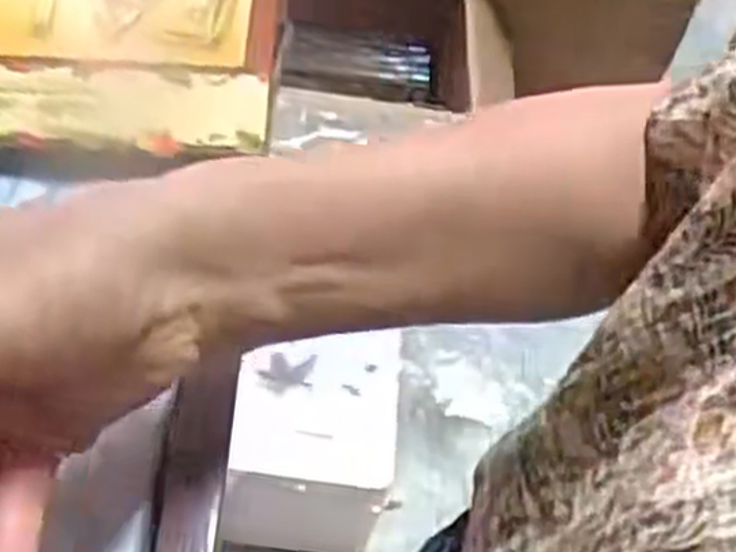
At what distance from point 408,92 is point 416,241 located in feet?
3.693

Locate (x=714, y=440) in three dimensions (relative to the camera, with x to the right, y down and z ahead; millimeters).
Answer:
(86, 41, 250)

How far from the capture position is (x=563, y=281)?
379 millimetres

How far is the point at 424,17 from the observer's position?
142.1cm

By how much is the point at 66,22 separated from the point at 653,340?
31.8cm

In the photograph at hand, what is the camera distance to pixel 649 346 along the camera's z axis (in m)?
0.317

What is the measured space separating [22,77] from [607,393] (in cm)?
29.2

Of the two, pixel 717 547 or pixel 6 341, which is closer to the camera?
pixel 717 547

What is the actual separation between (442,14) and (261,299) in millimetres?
1173

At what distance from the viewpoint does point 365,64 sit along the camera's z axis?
1373 mm

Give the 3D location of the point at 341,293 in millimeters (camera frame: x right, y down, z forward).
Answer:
(-8, 6, 332)

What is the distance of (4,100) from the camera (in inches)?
17.69

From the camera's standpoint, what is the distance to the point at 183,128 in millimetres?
445

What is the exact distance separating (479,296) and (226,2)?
0.223 metres

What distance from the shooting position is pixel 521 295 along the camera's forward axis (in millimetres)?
375

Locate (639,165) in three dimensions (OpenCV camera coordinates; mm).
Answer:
(102, -41, 378)

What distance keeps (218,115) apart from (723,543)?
29.5 centimetres

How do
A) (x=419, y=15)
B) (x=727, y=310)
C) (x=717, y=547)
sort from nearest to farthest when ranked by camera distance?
(x=717, y=547) < (x=727, y=310) < (x=419, y=15)

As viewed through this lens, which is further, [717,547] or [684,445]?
[684,445]

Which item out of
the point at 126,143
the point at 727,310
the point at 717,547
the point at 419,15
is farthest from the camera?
the point at 419,15

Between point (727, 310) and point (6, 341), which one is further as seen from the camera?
point (727, 310)

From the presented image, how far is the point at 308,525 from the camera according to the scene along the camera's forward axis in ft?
3.459

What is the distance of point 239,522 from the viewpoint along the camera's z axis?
105.1 cm
